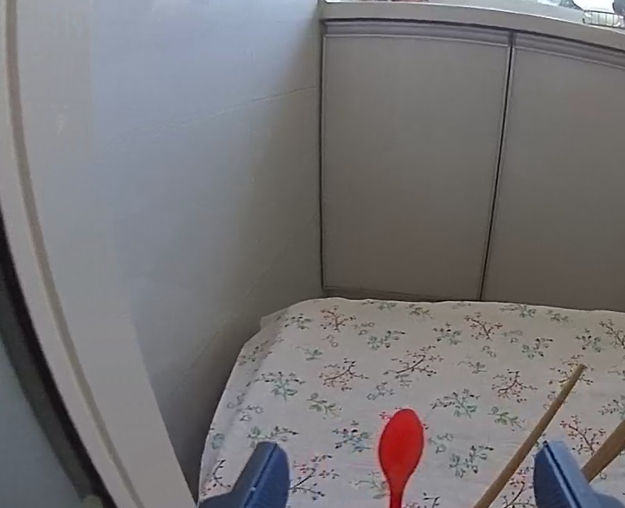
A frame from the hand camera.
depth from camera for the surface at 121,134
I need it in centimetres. approx. 43.1 centimetres
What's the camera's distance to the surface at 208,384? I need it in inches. approx. 25.3 inches
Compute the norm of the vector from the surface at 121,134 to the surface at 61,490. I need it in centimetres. approx. 31.8 centimetres
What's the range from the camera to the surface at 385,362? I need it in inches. approx. 21.9 inches
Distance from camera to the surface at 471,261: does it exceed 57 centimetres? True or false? true
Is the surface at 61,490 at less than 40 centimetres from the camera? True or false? true
